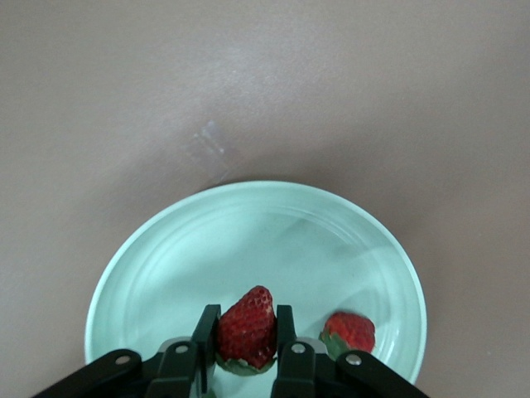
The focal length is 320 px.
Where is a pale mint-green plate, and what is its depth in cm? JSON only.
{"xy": [295, 240], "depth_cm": 19.3}
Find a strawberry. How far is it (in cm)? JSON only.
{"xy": [247, 327], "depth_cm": 13.7}
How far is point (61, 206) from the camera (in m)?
0.183
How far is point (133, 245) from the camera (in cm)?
17.1
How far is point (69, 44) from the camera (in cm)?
16.8
